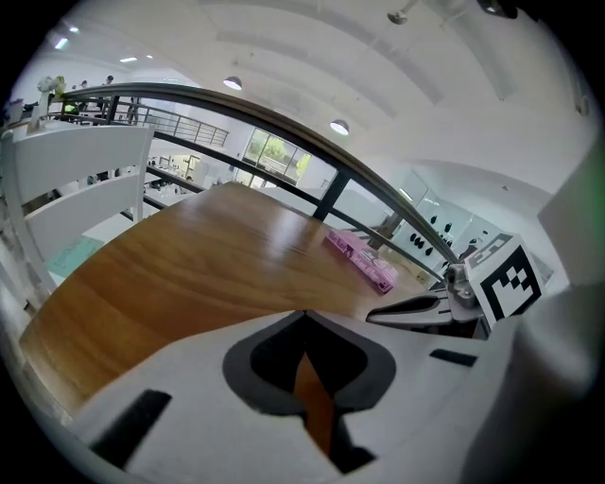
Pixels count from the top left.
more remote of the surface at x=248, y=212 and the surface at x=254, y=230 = surface at x=248, y=212
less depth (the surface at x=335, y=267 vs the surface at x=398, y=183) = surface at x=335, y=267
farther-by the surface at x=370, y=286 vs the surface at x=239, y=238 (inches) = 3.5
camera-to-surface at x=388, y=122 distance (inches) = 117.8
